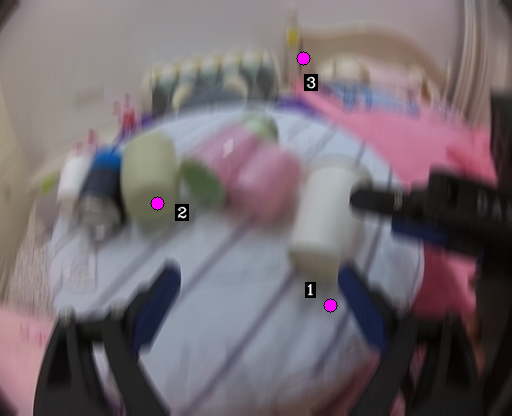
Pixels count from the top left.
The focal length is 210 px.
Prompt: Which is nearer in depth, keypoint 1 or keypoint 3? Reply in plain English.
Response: The nearer one is keypoint 1.

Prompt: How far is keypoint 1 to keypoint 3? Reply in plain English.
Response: The distance is about 51.5 inches.

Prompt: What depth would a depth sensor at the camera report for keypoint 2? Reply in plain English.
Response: Approximately 7.7 inches.

